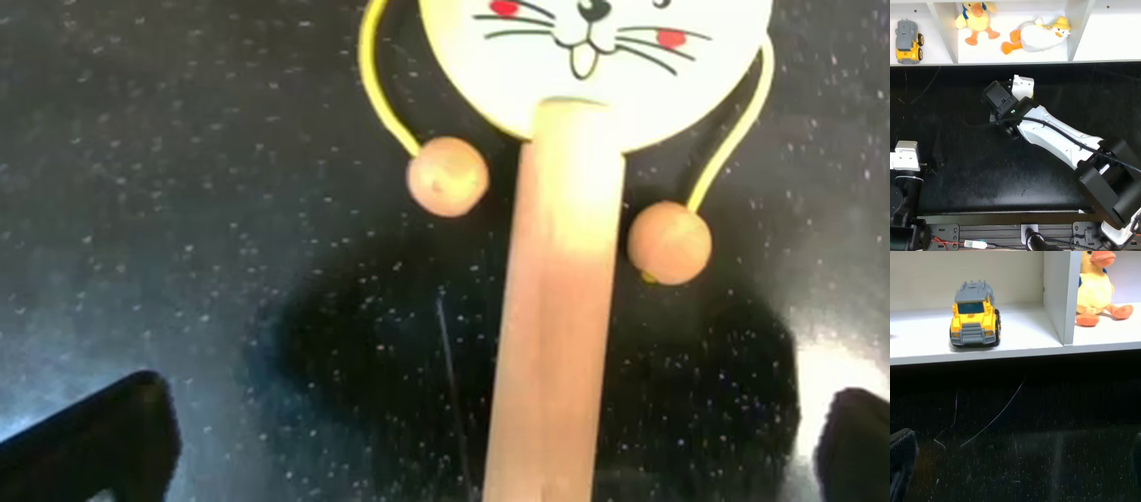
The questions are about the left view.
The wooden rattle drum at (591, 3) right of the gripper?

Yes.

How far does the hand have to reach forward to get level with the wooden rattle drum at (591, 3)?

I'd say 0.026 m.

